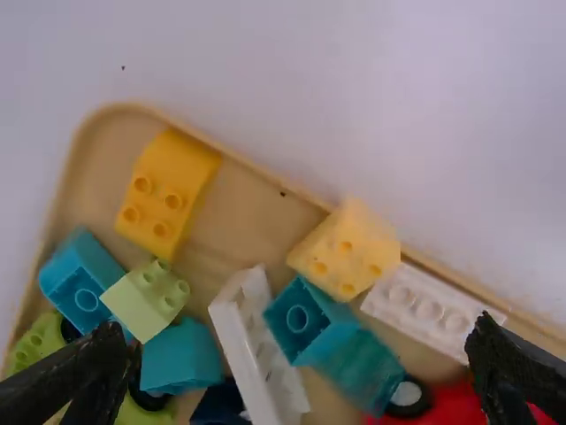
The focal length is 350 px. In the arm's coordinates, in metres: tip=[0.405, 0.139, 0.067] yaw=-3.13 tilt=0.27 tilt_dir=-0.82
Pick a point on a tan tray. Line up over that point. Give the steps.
Tan tray: pixel (243, 169)
Where the gripper would land: (317, 258)
Error right in the picture ≈ -0.040 m
Error up in the picture ≈ 0.035 m
Picture right, in the arm's axes = (cos(yaw), sin(yaw)) = (cos(-3.13), sin(-3.13)) = (-1.000, -0.012)
Picture up, in the arm's axes = (-sin(yaw), cos(yaw)) = (0.012, -1.000)
Move = error right × picture right + error up × picture up = -0.040 × (-1.000, -0.012) + 0.035 × (0.012, -1.000) = (0.040, -0.035) m
New position = tip + move = (0.405, 0.139) + (0.040, -0.035) = (0.445, 0.104) m
Distance to move = √(0.040² + (-0.035)²) = 0.053 m
Lined up to begin with (within 0.02 m)? 0.053 ≥ 0.02, so no
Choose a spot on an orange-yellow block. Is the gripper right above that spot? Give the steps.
Orange-yellow block: pixel (169, 189)
Where the gripper would land: (317, 258)
Error right in the picture ≈ -0.070 m
Error up in the picture ≈ 0.029 m
Picture right, in the arm's axes = (cos(yaw), sin(yaw)) = (cos(-3.13), sin(-3.13)) = (-1.000, -0.012)
Picture up, in the arm's axes = (-sin(yaw), cos(yaw)) = (0.012, -1.000)
Move = error right × picture right + error up × picture up = -0.070 × (-1.000, -0.012) + 0.029 × (0.012, -1.000) = (0.070, -0.028) m
New position = tip + move = (0.405, 0.139) + (0.070, -0.028) = (0.475, 0.111) m
Distance to move = √(0.070² + (-0.028)²) = 0.075 m
Lined up (within 0.02 m)? 0.075 ≥ 0.02, so no
